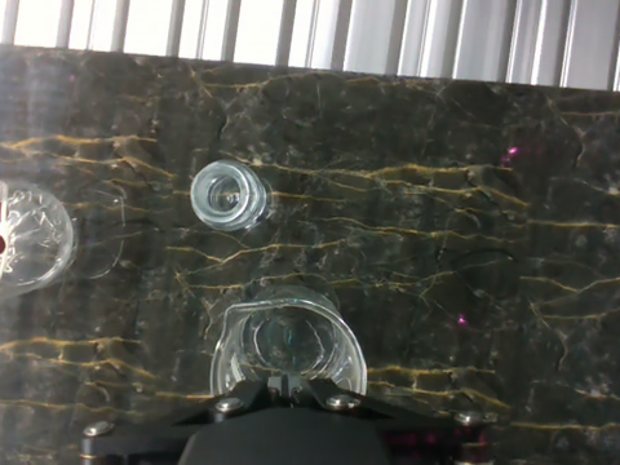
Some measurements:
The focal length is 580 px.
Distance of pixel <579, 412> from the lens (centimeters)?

roughly 44.5 centimeters

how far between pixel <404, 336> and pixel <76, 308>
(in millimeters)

roughly 242 millimeters

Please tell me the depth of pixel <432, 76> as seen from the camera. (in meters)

roughly 0.434 meters

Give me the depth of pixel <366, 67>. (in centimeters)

roughly 43.1 centimeters

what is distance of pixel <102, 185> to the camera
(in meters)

roughly 0.422 meters

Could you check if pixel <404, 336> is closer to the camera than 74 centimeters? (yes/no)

yes

